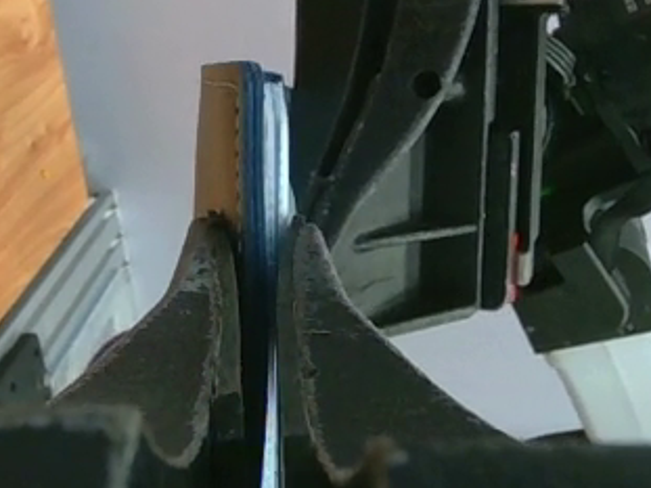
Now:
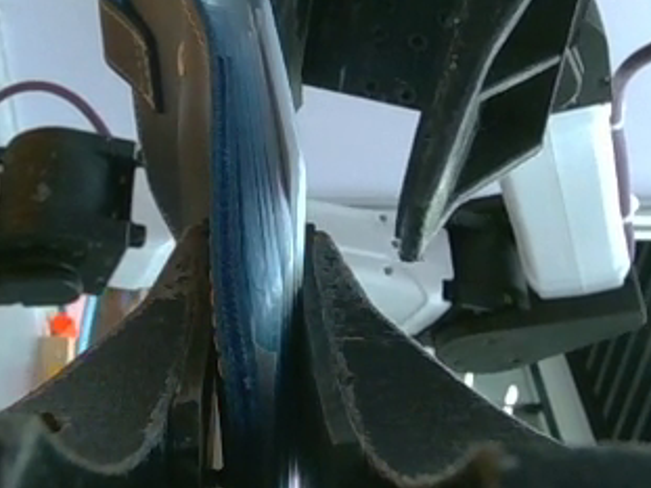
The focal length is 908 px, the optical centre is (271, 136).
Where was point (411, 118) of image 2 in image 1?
[526, 361]
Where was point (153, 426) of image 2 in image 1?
on the gripper
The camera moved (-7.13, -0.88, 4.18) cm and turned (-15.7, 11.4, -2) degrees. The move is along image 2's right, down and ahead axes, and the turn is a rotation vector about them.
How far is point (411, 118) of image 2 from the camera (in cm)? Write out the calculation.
Same point in image 1: (526, 361)
Lens distortion: small
With the camera's turn undone = (526, 361) rotated by (15.7, -11.4, 2) degrees = (330, 109)
Disparity in x = 330 - 411 = -81 px
Pixels from centre = 330 - 271 = 59 px
Depth = (focal length * move right - pixels from centre * move ahead) / disparity = (908 * (-7.13) - 59 * 4.18) / (-81) = (-6474.04 - 246.62) / (-81) = -6720.66 / (-81) = 83.0 cm
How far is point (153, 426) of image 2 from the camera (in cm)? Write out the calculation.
Same point in image 1: it moves with the camera, so can't triangulate
Estimated depth: about 7.2 cm
